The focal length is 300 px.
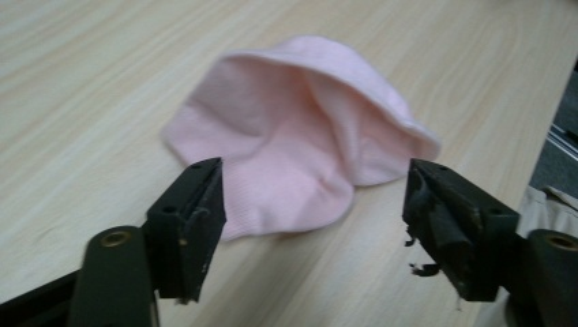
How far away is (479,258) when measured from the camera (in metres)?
0.068

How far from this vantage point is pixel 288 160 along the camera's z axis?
0.155m

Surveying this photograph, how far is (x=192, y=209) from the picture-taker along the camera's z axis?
0.240 ft

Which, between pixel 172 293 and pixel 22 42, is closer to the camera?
pixel 172 293

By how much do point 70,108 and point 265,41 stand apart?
0.114 m

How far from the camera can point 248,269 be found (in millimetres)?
135

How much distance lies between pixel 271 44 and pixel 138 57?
0.259 ft

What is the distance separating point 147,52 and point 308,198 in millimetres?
124

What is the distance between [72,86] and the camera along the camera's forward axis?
6.03 inches

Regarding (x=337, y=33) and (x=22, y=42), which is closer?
(x=22, y=42)

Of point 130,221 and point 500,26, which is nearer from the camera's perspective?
point 130,221

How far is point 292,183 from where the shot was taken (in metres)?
0.150

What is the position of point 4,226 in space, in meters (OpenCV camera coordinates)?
(-0.120, 0.027, 0.124)

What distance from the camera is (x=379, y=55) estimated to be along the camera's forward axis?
201 mm

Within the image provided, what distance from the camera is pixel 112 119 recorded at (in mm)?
150

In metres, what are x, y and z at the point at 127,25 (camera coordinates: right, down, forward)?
(-0.095, -0.082, 0.173)

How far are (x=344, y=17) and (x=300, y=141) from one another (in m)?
0.111
